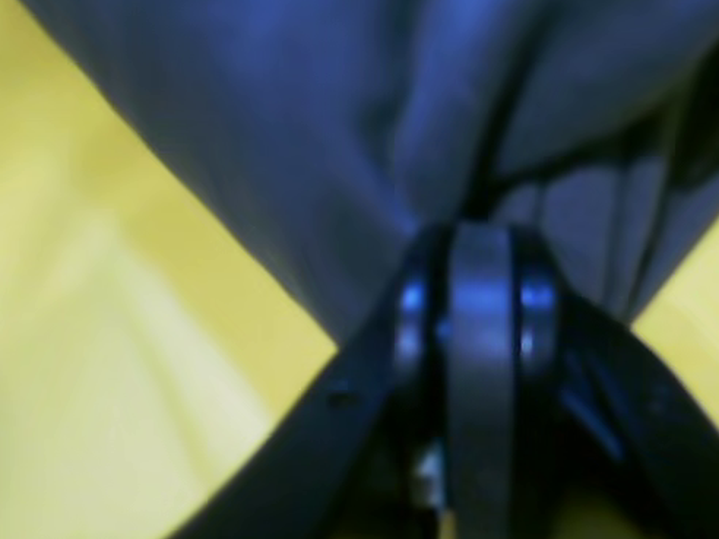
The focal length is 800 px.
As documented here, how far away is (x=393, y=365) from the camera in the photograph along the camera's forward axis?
0.09 m

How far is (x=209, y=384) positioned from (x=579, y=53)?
0.09 m

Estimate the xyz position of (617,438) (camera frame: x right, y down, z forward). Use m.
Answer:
(0.026, 0.017, 0.076)

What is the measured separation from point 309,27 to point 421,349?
0.206ft

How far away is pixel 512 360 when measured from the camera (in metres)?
0.09

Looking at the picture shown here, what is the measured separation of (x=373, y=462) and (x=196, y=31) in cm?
8.9

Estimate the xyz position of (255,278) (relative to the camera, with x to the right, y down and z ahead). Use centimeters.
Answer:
(-1.8, 0.2, 14.8)

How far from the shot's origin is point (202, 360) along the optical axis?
15.0 centimetres

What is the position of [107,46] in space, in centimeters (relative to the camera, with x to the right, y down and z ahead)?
(-4.4, -4.0, 15.7)

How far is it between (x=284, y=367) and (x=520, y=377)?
6.2 cm

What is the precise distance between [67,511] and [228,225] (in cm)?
6.1

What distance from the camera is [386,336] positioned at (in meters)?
0.09

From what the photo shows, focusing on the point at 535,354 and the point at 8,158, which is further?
the point at 8,158

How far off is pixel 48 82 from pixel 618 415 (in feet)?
0.46

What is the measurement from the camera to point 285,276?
14.3 centimetres

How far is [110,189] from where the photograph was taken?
16.4 cm

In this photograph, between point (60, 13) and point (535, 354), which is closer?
point (535, 354)

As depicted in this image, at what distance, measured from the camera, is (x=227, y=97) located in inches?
5.53

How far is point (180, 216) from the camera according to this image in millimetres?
157

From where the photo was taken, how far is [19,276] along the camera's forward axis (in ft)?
0.56
